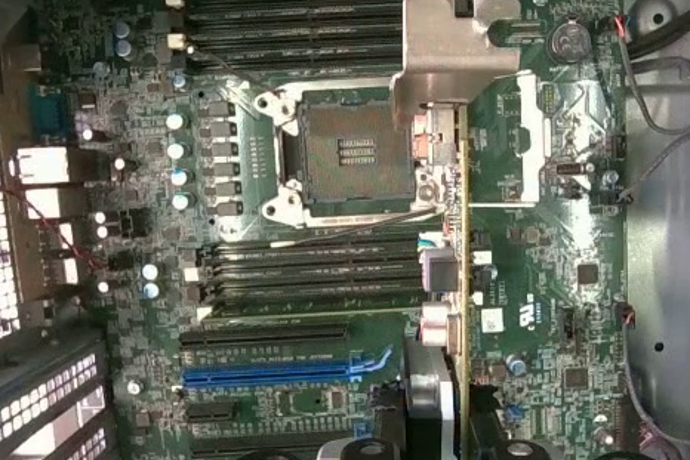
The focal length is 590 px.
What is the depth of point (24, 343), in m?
0.274
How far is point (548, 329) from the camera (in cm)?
31.9
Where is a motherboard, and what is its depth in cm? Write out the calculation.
Position in the image: (289, 231)
Opposite edges: (46, 248), (622, 221)
Size in pixels = √((622 - 46)² + (248 - 221)²) = 577 px
Real size ≈ 30.0 cm
Distance from the camera = focal length · real size / size in pixels = 590 · 30.0 / 577 = 30.7 cm
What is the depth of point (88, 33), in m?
0.297
